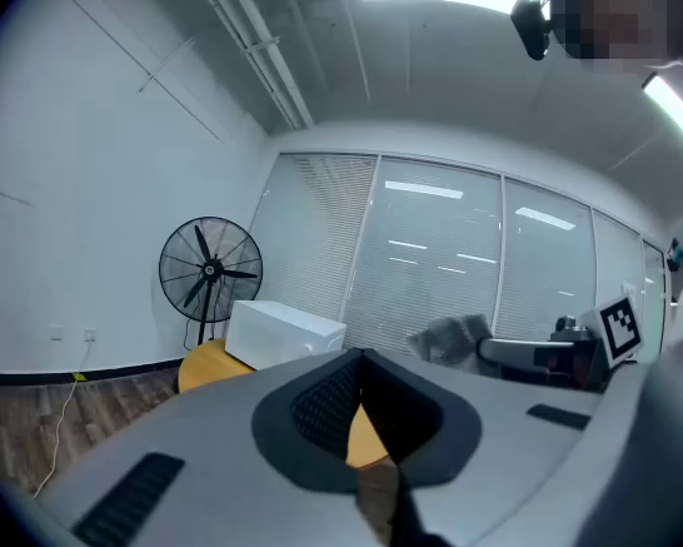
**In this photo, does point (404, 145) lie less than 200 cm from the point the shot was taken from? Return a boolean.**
True

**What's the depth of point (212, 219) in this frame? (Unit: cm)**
121.0 cm.

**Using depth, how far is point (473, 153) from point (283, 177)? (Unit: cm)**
176.2 cm.

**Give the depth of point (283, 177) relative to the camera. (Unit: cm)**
168.4 cm.

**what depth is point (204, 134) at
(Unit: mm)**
1135 mm.

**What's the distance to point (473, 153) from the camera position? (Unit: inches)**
47.1 in.

